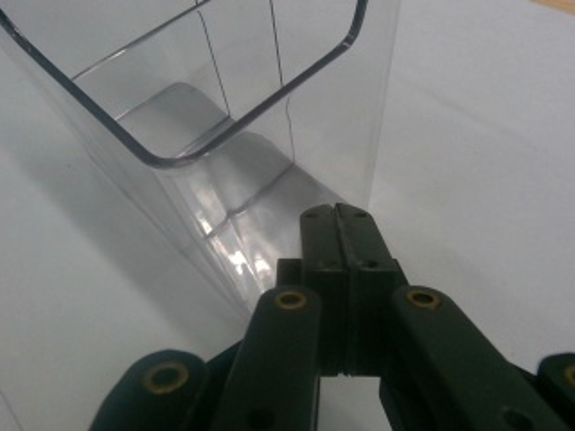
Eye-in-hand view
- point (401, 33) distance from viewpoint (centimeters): 20.7
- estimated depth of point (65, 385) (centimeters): 12.8
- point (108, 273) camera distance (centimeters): 14.8
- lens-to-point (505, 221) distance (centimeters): 14.2
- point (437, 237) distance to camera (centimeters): 14.2
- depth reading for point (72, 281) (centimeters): 14.9
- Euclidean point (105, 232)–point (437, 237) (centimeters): 12.9
